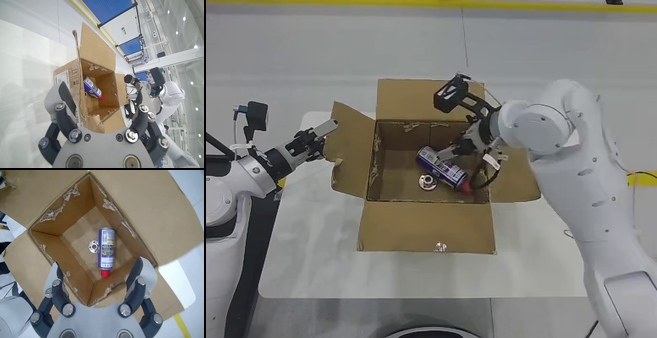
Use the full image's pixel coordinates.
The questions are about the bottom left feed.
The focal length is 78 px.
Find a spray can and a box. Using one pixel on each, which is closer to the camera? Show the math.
Spray can: pixel (105, 248), depth ≈ 29.4 cm
Box: pixel (47, 242), depth ≈ 26.1 cm
Comparison: 26.1 < 29.4
Closer to the camera: box
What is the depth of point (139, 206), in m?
0.17
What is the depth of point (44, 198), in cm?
18.4
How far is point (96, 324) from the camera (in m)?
0.05
